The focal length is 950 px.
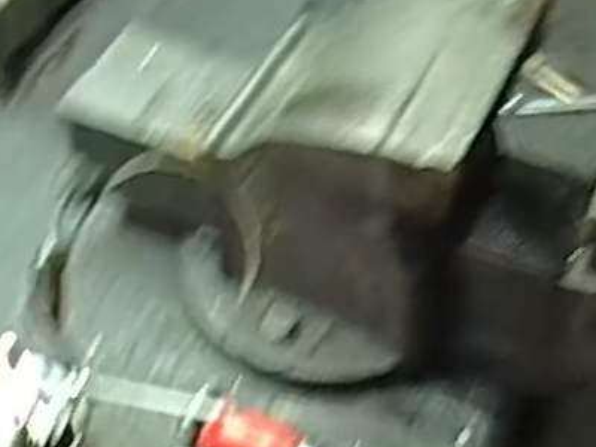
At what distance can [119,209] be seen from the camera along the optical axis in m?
0.835

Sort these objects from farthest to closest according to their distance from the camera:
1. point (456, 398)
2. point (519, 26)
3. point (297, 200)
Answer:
point (456, 398) → point (297, 200) → point (519, 26)

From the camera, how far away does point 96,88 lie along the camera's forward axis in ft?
2.479

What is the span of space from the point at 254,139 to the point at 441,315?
190 mm

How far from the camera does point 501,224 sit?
2.148 ft

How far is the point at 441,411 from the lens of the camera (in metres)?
0.724

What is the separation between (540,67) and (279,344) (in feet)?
1.548

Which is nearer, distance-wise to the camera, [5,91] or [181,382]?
[181,382]

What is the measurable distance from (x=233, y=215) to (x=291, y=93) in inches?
4.46

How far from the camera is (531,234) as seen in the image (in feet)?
2.118

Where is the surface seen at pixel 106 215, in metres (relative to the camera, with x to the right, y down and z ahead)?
(-0.165, -0.007, 0.832)

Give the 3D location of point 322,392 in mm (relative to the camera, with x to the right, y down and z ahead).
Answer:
(19, 132, 737)

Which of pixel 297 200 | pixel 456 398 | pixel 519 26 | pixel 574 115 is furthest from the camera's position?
pixel 574 115

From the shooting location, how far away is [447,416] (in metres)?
0.723

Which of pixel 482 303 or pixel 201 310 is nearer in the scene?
pixel 482 303

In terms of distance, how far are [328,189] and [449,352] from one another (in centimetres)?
18.1

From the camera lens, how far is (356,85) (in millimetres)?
602

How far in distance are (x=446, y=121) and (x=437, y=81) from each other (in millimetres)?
38

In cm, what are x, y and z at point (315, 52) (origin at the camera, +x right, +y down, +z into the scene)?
(1.3, -12.1, 68.6)

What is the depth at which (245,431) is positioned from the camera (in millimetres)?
679

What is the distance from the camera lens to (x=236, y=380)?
0.750 metres

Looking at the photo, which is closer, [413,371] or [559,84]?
[413,371]

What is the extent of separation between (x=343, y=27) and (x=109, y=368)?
1.053 feet
